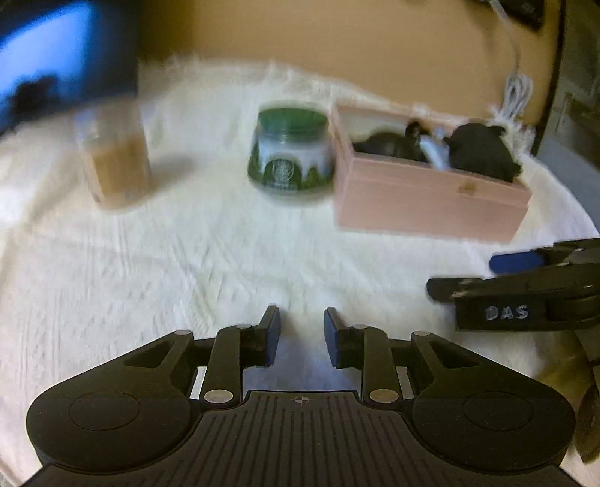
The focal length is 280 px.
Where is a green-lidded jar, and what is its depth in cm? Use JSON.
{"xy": [290, 150], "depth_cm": 21.9}
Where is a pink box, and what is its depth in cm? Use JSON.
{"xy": [431, 199], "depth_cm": 21.0}
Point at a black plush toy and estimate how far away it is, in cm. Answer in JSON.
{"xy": [479, 150], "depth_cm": 23.1}
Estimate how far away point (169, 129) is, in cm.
34.5
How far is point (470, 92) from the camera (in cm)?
36.2
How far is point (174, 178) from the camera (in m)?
0.267
